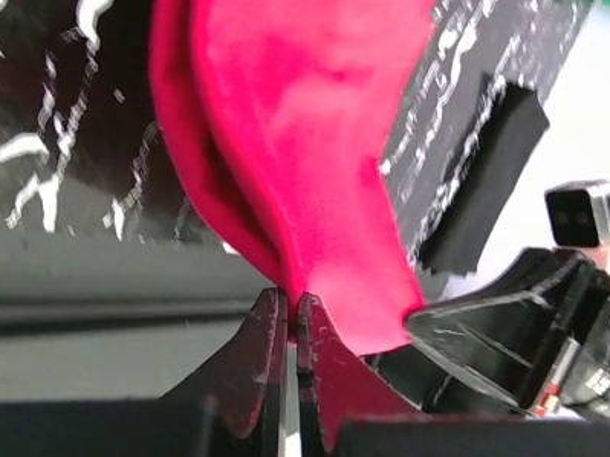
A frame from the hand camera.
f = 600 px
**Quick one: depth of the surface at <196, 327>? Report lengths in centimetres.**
Approximately 31.7 centimetres.

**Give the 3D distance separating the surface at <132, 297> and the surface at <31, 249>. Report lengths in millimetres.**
It's about 65 millimetres.

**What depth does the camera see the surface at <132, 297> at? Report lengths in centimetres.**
Somewhere near 26.4 centimetres.

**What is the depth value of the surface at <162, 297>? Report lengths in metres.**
It's about 0.283 metres away.

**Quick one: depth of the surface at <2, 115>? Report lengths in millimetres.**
Somewhere near 174 millimetres.

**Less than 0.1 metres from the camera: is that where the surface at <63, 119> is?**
no

